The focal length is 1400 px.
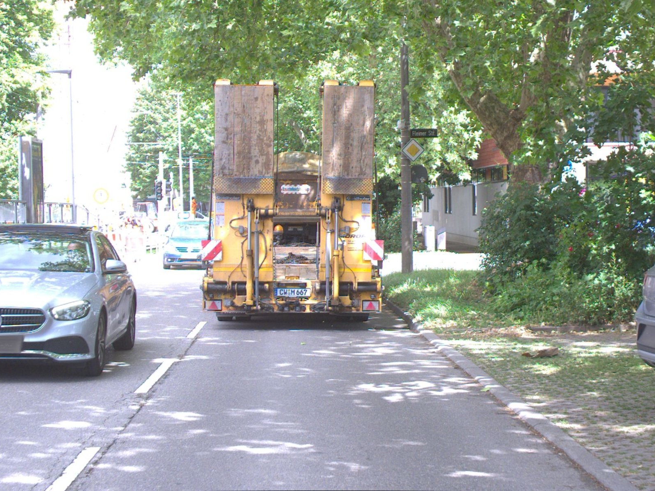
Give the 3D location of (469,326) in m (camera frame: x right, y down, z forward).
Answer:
(1.98, 1.12, 19.58)

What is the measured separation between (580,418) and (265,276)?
872 centimetres

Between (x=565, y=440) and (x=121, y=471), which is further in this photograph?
(x=565, y=440)

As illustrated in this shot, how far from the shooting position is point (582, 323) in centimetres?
1857

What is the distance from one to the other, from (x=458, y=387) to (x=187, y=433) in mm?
3767

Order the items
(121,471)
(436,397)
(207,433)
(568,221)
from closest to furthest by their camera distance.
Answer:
(121,471), (207,433), (436,397), (568,221)

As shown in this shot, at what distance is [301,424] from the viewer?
10.9m

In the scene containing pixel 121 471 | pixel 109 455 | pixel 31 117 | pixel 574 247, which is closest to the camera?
pixel 121 471

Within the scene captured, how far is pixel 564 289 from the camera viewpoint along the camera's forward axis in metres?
19.4

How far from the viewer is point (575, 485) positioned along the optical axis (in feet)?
28.0

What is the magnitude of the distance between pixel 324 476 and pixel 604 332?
10.3 metres

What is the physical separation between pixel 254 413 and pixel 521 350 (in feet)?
19.8

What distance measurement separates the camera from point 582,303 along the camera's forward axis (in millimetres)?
18663

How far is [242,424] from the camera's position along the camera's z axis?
1105 centimetres

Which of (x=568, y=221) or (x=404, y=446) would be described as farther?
(x=568, y=221)

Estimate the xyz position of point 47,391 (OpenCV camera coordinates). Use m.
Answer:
(-2.57, 1.34, 12.87)

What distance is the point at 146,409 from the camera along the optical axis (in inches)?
464

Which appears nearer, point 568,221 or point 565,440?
point 565,440

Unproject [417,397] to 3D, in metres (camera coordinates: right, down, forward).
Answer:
(0.81, 1.36, 12.70)

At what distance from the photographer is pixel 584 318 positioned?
1861cm

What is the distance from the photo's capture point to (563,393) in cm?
1269

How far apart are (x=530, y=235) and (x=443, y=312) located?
3.15 metres

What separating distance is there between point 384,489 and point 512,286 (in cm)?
1469
